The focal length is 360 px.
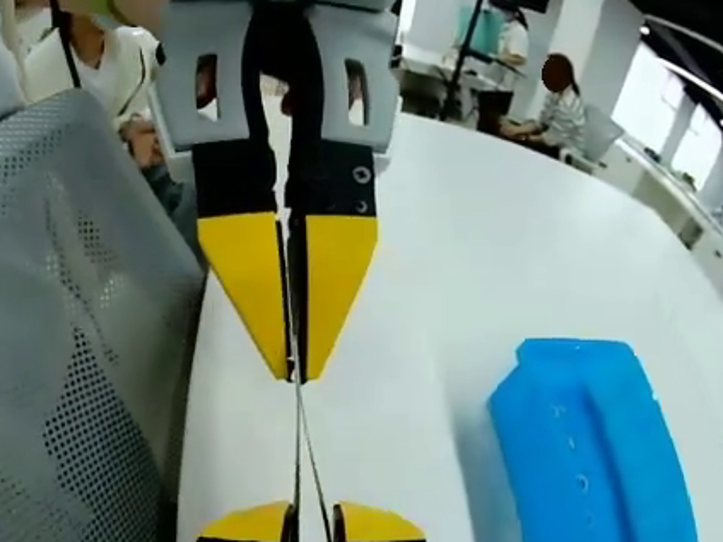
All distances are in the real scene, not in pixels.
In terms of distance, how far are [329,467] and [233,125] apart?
15.3cm

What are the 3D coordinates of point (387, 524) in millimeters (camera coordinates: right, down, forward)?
(9, 65, 78)

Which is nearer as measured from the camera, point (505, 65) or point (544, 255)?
point (544, 255)

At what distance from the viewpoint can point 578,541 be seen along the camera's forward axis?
0.348ft

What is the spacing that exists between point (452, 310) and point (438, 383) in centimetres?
6.8

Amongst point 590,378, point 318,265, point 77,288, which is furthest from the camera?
point 590,378

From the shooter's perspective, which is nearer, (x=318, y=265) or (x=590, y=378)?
(x=318, y=265)

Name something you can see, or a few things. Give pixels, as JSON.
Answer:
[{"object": "tweezers", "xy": [299, 440]}]

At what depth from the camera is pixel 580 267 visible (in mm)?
377

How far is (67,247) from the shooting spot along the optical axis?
13.8 cm

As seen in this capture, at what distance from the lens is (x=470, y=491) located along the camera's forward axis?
0.161 metres

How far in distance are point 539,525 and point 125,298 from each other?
0.260m

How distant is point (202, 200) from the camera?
3.42 inches

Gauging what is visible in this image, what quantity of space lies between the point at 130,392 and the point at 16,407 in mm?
69

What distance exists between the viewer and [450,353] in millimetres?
230

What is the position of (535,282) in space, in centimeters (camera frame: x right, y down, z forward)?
(16.9, 0.6, 32.2)

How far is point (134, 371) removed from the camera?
167mm

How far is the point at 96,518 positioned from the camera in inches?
4.44
